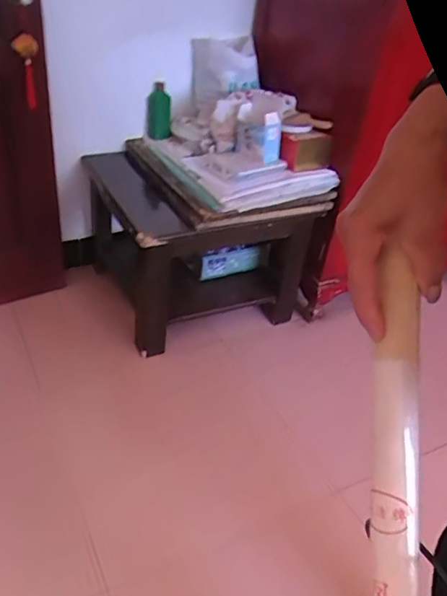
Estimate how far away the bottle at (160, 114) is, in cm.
159.5
